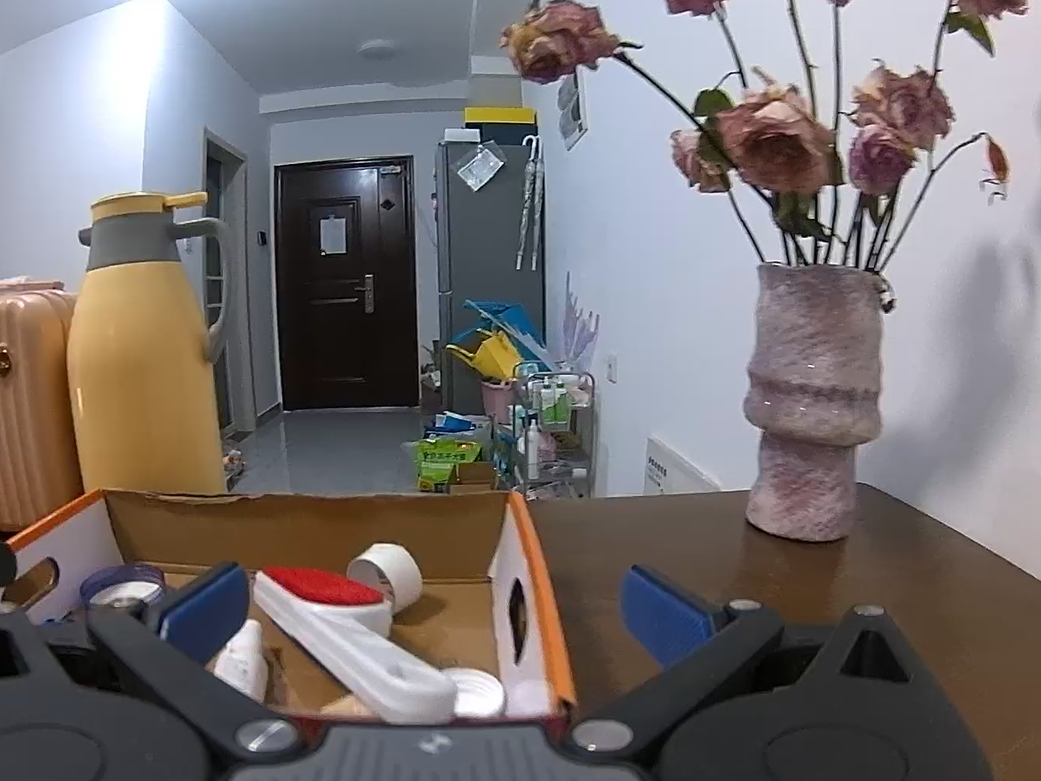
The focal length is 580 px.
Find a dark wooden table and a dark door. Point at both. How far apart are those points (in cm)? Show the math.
Dark wooden table: at (781, 593), depth ≈ 36.1 cm
Dark door: at (347, 284), depth ≈ 462.9 cm
Gap across the image ≈ 169.0 cm
Depth gap = 462.9 - 36.1 = 426.8 cm
Straight-line distance = √(gap across the image² + depth gap²) = √(169.0² + 426.8²) = 459.0 cm
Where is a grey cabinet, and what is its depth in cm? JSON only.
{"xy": [493, 278], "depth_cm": 294.2}
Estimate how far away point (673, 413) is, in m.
1.320
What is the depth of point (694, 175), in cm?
46.3
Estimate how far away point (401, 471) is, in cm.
328.3
